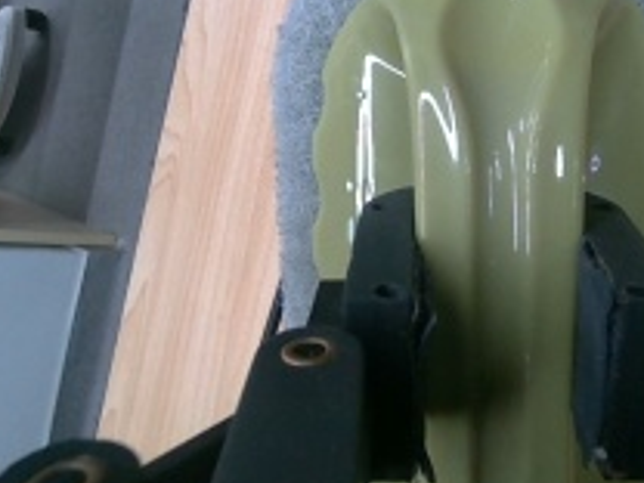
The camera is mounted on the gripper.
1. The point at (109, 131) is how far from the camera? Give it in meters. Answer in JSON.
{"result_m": 1.621}
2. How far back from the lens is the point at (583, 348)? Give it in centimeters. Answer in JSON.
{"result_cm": 8.2}
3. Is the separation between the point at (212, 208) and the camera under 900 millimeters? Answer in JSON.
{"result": true}
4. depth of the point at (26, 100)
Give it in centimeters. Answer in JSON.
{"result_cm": 187.6}
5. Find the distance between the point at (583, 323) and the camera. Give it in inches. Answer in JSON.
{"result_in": 3.2}
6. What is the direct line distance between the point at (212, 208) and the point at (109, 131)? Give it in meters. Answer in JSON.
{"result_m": 1.302}
